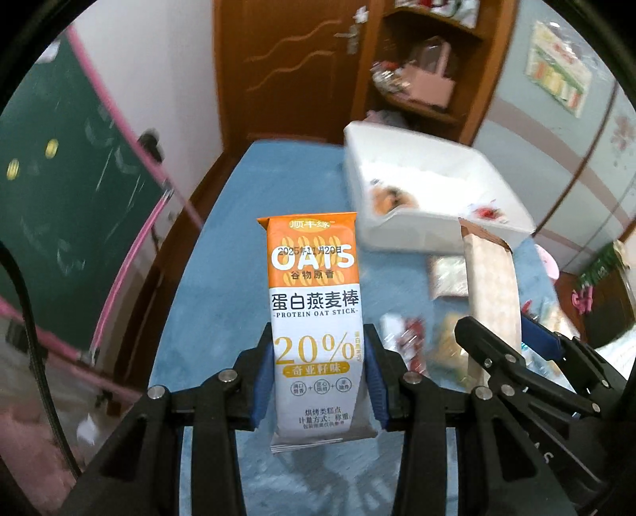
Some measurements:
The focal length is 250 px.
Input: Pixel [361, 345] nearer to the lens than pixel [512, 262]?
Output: Yep
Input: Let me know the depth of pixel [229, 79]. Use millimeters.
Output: 1087
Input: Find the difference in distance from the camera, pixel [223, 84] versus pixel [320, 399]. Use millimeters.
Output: 1011
